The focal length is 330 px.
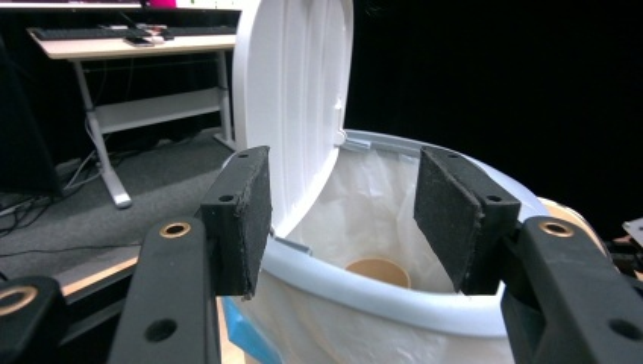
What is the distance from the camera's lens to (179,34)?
1668 millimetres

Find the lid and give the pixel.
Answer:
(296,97)

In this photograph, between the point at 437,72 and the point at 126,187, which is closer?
the point at 437,72

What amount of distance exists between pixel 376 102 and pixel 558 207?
129.7 centimetres

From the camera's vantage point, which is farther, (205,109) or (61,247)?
(205,109)

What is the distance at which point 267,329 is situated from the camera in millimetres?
183

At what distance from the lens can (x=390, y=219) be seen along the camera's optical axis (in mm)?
327

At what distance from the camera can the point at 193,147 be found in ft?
7.30

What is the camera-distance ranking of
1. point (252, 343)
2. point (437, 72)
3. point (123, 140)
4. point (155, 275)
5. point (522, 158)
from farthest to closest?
point (123, 140) → point (437, 72) → point (522, 158) → point (252, 343) → point (155, 275)

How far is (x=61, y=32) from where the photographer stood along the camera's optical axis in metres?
1.45

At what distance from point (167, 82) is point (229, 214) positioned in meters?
2.22

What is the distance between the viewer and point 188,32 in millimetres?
1721

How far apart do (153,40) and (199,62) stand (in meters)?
0.58

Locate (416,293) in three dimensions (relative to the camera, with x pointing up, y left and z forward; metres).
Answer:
(-0.051, -0.043, 0.149)

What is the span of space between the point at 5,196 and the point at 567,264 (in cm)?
216.9

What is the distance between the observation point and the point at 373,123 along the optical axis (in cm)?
170.7

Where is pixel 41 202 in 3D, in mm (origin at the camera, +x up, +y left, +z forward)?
(-99, 1375, 1603)

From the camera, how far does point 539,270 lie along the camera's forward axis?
0.06 metres
